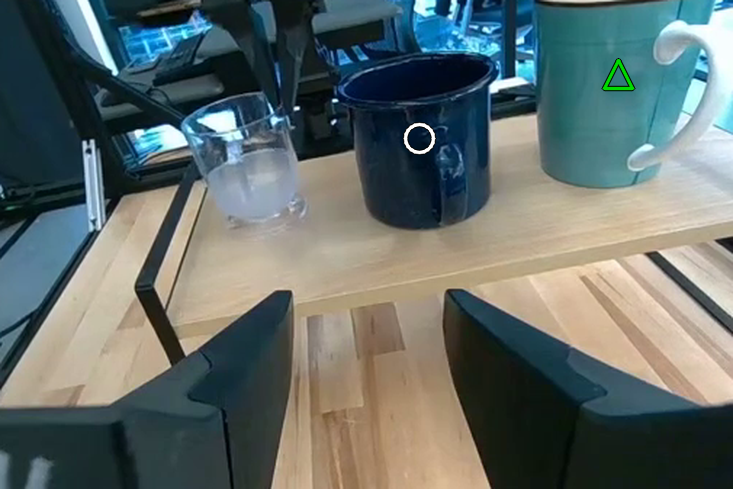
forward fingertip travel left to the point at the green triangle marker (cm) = 18.4
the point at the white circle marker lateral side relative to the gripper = right
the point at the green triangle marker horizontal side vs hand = right
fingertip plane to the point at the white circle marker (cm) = 17.4
